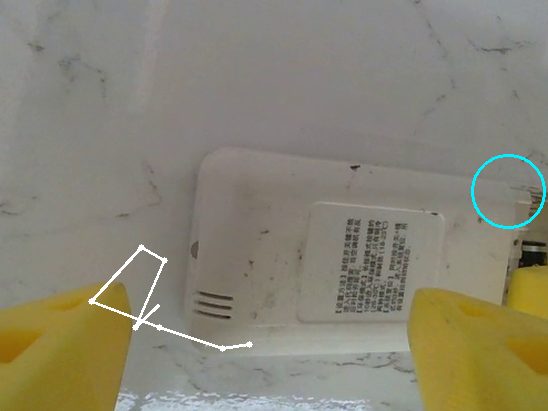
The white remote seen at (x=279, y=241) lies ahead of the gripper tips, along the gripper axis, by 0.02 metres.
